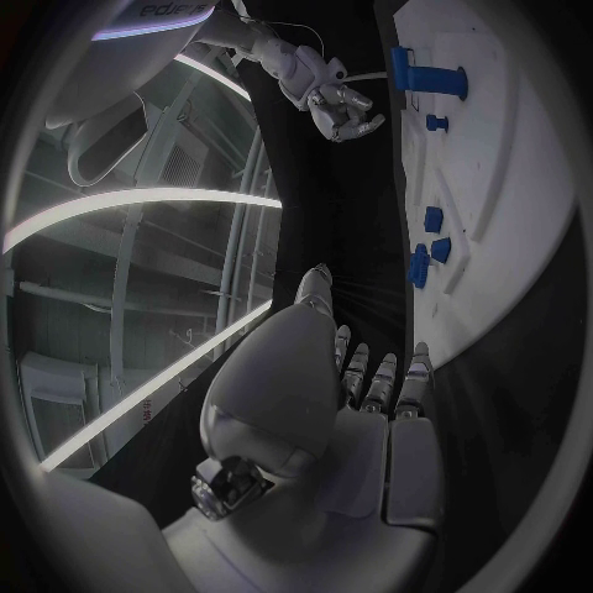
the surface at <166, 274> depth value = 5.7 ft
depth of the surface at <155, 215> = 4.9 ft
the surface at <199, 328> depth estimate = 7.2 ft
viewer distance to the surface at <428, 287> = 0.6 ft
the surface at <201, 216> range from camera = 6.6 ft
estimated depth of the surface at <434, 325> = 0.5 ft
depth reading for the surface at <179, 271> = 6.0 ft
